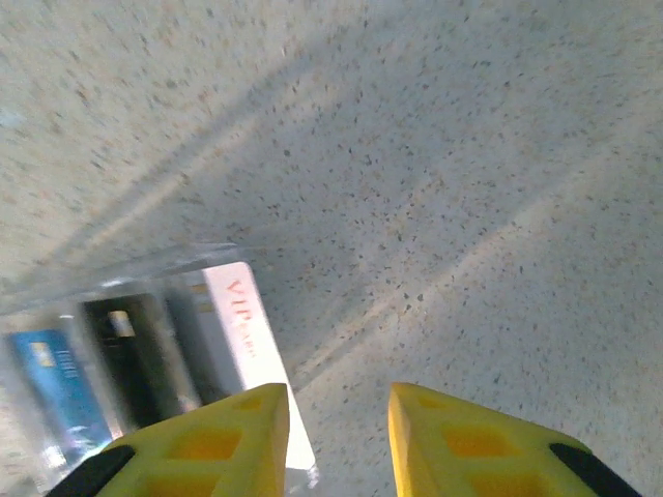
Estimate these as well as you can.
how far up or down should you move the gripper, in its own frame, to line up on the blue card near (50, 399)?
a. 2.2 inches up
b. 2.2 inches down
b

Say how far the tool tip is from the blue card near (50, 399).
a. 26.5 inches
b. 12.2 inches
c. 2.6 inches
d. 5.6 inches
d

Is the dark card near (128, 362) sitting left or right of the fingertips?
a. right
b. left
b

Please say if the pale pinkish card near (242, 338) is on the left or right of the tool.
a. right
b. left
b

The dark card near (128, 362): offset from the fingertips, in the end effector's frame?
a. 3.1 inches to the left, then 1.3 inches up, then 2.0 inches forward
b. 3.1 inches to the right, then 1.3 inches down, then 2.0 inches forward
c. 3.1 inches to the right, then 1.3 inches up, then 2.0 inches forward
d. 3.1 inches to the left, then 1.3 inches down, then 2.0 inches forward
d

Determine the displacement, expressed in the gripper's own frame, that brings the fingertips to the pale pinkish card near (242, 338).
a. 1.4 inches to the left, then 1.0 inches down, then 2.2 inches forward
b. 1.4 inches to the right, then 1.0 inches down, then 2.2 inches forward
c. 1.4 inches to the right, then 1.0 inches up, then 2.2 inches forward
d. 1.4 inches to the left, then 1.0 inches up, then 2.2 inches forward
a

